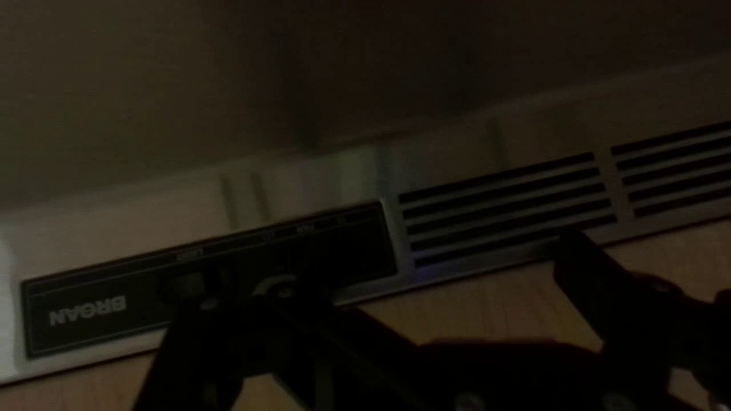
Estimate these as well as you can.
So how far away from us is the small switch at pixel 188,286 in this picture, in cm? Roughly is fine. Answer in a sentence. The camera sees the small switch at pixel 188,286 at a depth of 16 cm.
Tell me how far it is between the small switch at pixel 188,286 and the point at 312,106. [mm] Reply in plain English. Straight-line distance, the small switch at pixel 188,286 to the point at 312,106: 83 mm.
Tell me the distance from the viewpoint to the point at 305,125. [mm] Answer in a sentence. The z-distance from the camera to the point at 305,125 is 159 mm.
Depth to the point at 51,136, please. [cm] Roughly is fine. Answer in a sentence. The z-distance from the camera to the point at 51,136 is 14 cm.
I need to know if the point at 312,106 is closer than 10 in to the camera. Yes
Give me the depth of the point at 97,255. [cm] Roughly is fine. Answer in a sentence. The distance between the lens and the point at 97,255 is 17 cm.
